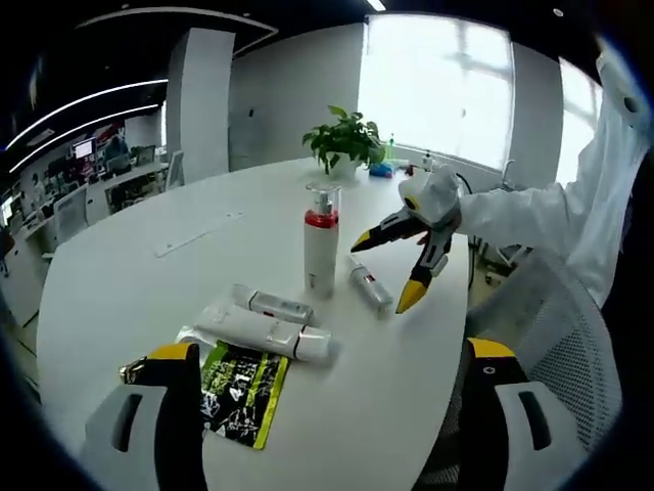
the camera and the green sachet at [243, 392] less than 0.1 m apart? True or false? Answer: False
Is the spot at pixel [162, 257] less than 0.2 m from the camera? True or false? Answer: False
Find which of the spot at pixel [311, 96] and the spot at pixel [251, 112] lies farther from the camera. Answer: spot at pixel [251, 112]
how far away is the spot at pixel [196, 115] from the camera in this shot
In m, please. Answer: 2.00
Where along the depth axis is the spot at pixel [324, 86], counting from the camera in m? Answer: 2.24
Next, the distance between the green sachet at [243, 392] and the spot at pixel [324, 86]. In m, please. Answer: 3.02
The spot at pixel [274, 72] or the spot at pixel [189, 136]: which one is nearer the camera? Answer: spot at pixel [189, 136]
